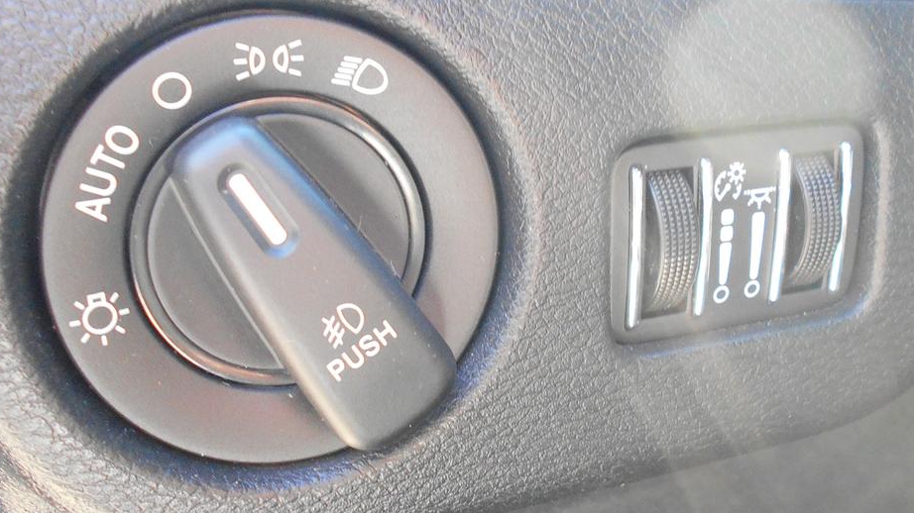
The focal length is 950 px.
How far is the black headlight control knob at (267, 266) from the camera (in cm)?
14.7
